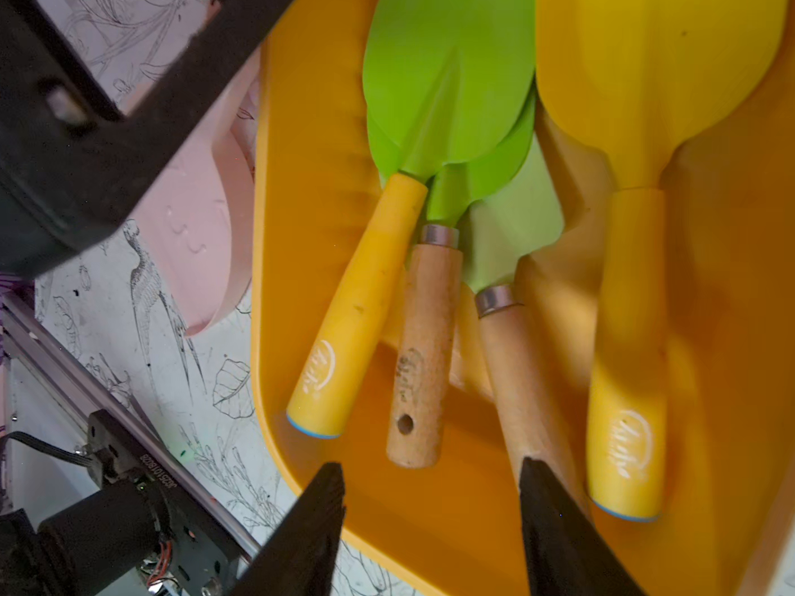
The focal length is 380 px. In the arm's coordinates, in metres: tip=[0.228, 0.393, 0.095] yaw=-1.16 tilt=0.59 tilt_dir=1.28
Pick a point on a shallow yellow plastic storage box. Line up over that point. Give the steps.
Shallow yellow plastic storage box: at (792, 245)
Spot straight below the gripper: (500, 400)
Offset right in the picture ≈ 0.077 m
Offset up in the picture ≈ 0.056 m
Picture right, in the arm's axes = (cos(yaw), sin(yaw)) = (cos(-1.16), sin(-1.16)) = (0.399, -0.917)
Picture up, in the arm's axes = (-sin(yaw), cos(yaw)) = (0.917, 0.399)
Move = offset right × picture right + offset up × picture up = 0.077 × (0.399, -0.917) + 0.056 × (0.917, 0.399) = (0.082, -0.048) m
Goal = tip + move = (0.228, 0.393) + (0.082, -0.048) = (0.310, 0.345) m
Distance to move = √(0.082² + (-0.048)²) = 0.095 m
Lined up before moving (within 0.02 m)? 0.095 ≥ 0.02, so no
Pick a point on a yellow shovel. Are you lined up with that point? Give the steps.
Yellow shovel: at (657, 14)
Spot straight below the gripper: (500, 400)
Offset right in the picture ≈ 0.045 m
Offset up in the picture ≈ 0.122 m
Picture right, in the arm's axes = (cos(yaw), sin(yaw)) = (cos(-1.16), sin(-1.16)) = (0.399, -0.917)
Picture up, in the arm's axes = (-sin(yaw), cos(yaw)) = (0.917, 0.399)
Move = offset right × picture right + offset up × picture up = 0.045 × (0.399, -0.917) + 0.122 × (0.917, 0.399) = (0.130, 0.007) m
Goal = tip + move = (0.228, 0.393) + (0.130, 0.007) = (0.358, 0.400) m
Distance to move = √(0.130² + 0.007²) = 0.130 m
Lined up (within 0.02 m)? 0.130 ≥ 0.02, so no
